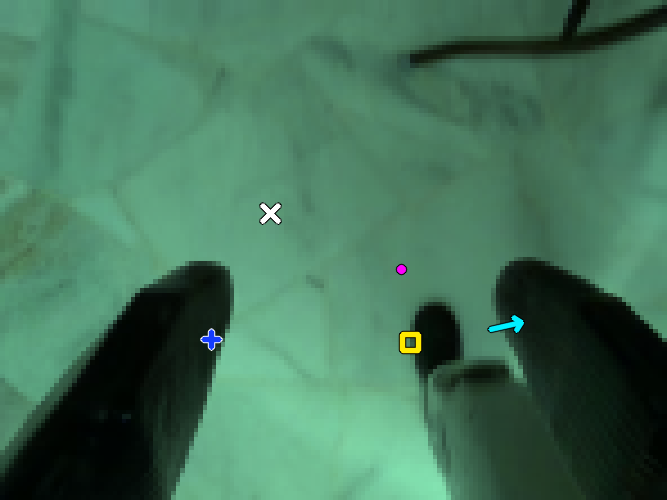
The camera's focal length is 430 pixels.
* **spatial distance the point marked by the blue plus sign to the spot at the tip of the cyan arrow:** 65 mm.
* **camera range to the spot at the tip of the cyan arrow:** 90 mm.
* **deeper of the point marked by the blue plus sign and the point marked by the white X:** The point marked by the white X.
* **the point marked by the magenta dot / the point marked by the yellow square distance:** 113 mm.
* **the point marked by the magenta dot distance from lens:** 667 mm.
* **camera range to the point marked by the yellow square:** 660 mm.
